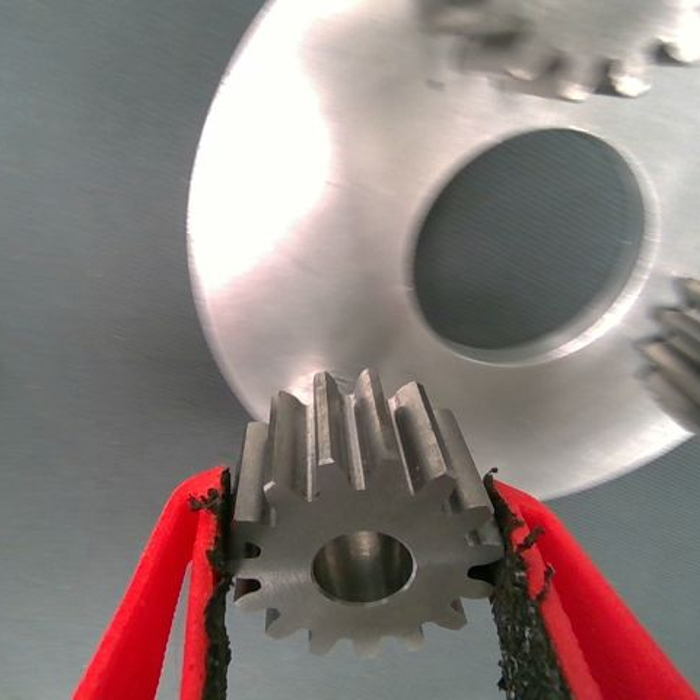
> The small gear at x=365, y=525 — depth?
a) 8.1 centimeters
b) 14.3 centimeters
a) 8.1 centimeters
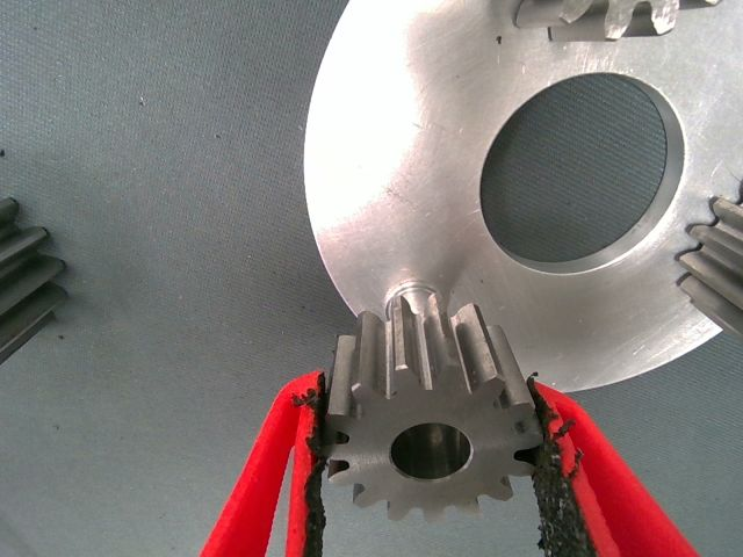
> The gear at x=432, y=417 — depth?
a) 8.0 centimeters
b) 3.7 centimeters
a) 8.0 centimeters
